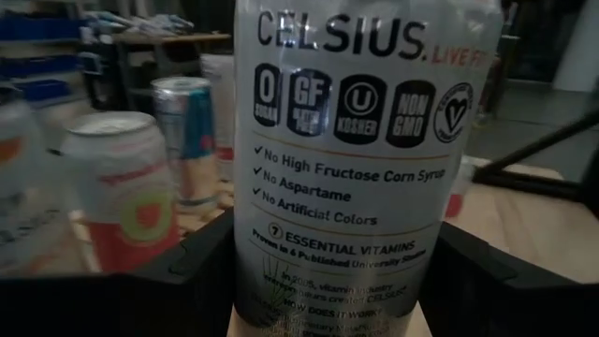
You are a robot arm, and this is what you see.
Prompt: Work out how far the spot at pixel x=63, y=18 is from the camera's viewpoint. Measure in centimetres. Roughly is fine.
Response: 343 centimetres

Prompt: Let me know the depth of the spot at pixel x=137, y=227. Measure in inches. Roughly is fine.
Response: 9 inches

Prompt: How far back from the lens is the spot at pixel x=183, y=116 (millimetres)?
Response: 274 millimetres

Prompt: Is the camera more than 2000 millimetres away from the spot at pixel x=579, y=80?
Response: yes

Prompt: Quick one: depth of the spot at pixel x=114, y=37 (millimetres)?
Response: 3211 millimetres

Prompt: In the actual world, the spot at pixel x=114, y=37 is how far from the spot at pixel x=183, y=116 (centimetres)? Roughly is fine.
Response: 376 centimetres

